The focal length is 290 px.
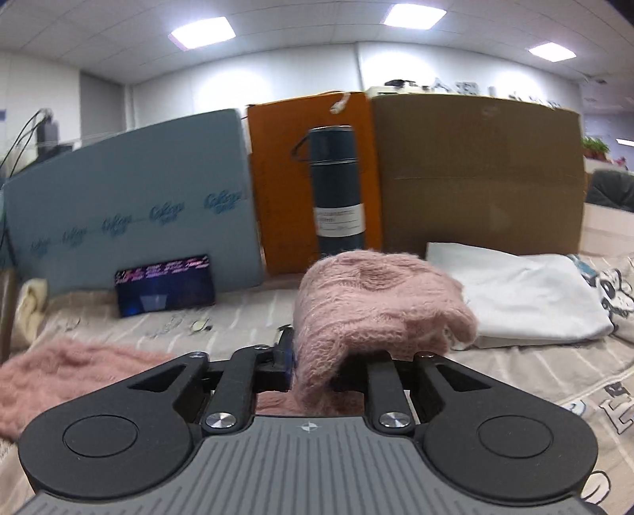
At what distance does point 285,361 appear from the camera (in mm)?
94

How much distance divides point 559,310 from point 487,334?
4.13 inches

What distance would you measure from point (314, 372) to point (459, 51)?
16.212 ft

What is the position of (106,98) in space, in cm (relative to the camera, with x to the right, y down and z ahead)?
(-257.0, -213.5, 272.7)

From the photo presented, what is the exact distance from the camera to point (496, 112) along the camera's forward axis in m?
0.36

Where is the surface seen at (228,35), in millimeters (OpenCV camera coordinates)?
(-884, -2619, 2567)

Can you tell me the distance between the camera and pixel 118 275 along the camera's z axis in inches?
15.63

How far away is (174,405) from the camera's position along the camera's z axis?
60mm

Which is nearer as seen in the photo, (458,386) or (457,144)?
(458,386)

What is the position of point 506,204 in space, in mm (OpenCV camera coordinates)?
(332, -100, 404)

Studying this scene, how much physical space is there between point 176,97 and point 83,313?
4.08 metres

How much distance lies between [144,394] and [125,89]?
4664 millimetres

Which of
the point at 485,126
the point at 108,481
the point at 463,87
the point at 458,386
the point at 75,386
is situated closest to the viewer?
the point at 108,481

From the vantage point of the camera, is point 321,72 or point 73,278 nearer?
point 73,278

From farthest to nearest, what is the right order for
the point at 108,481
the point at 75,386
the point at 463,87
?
the point at 463,87
the point at 75,386
the point at 108,481

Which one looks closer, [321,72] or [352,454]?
[352,454]

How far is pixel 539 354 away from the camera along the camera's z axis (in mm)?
196

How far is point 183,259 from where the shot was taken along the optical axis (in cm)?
41.6

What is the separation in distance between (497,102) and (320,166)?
1.048ft

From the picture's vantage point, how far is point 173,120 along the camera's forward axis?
0.36 meters

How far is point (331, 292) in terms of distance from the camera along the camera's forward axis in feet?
0.38

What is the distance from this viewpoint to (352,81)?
3387mm

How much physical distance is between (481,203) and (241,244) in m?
0.39
